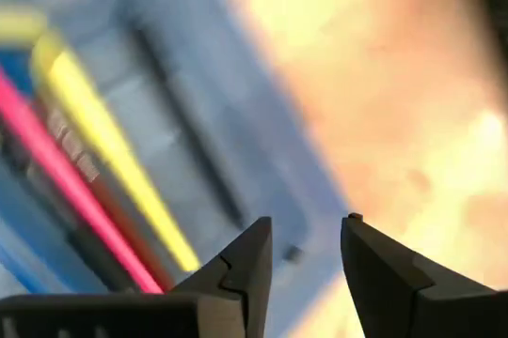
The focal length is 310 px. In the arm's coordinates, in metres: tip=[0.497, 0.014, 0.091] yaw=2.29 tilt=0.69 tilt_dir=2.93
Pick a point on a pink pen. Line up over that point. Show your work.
Pink pen: at (61, 169)
Spot straight below the gripper: (216, 209)
Offset right in the image ≈ -0.074 m
Offset up in the image ≈ 0.021 m
Image right, in the arm's axes = (cos(yaw), sin(yaw)) = (cos(2.29), sin(2.29)) = (-0.659, 0.752)
Image up, in the arm's axes = (-sin(yaw), cos(yaw)) = (-0.752, -0.659)
Move = offset right × image right + offset up × image up = -0.074 × (-0.659, 0.752) + 0.021 × (-0.752, -0.659) = (0.033, -0.069) m
Goal = tip + move = (0.497, 0.014) + (0.033, -0.069) = (0.530, -0.055) m
Length of the move = √(0.033² + (-0.069)²) = 0.076 m
Lined up before moving (within 0.02 m)? 0.076 ≥ 0.02, so no
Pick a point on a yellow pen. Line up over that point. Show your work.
Yellow pen: at (113, 149)
Spot straight below the gripper: (216, 209)
Offset right in the image ≈ -0.055 m
Offset up in the image ≈ 0.031 m
Image right, in the arm's axes = (cos(yaw), sin(yaw)) = (cos(2.29), sin(2.29)) = (-0.659, 0.752)
Image up, in the arm's axes = (-sin(yaw), cos(yaw)) = (-0.752, -0.659)
Move = offset right × image right + offset up × image up = -0.055 × (-0.659, 0.752) + 0.031 × (-0.752, -0.659) = (0.013, -0.062) m
Goal = tip + move = (0.497, 0.014) + (0.013, -0.062) = (0.510, -0.048) m
Length of the move = √(0.013² + (-0.062)²) = 0.063 m
Lined up before moving (within 0.02 m)? 0.063 ≥ 0.02, so no
